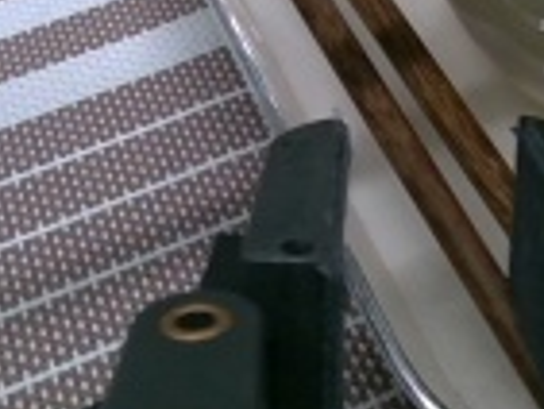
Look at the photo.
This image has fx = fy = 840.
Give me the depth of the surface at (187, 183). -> Around 0.150 m.
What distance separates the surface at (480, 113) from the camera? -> Around 0.148 m.
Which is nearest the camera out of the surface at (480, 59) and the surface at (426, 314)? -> The surface at (426, 314).
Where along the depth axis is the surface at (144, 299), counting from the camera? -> Around 0.139 m.
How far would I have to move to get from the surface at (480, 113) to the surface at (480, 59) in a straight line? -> Around 0.012 m.
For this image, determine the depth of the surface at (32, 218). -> Around 0.150 m.
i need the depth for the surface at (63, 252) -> Around 0.146 m.
